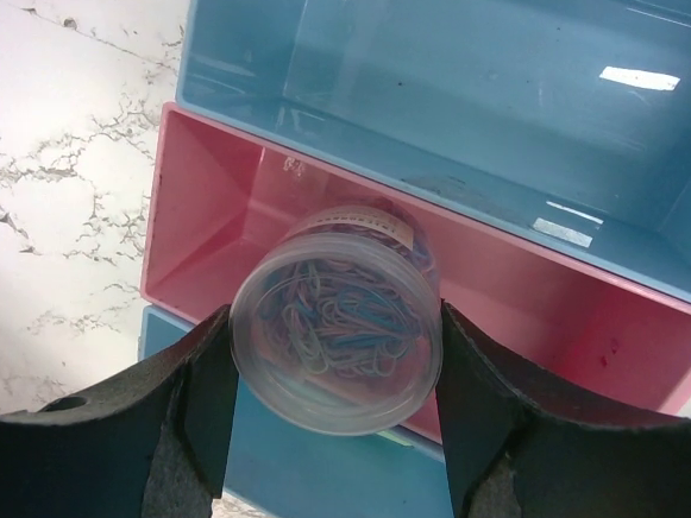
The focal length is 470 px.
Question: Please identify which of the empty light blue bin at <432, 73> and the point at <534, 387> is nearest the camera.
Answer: It's the point at <534, 387>.

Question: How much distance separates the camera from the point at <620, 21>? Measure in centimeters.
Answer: The depth is 15.5 centimeters.

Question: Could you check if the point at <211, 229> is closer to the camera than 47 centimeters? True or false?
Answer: true

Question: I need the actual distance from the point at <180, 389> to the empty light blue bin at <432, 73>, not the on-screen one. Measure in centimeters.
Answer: About 14.9 centimeters, straight-line.

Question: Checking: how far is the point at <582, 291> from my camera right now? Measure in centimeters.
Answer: Its depth is about 19.0 centimeters.

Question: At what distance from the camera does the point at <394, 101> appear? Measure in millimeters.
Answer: I'd estimate 187 millimeters.

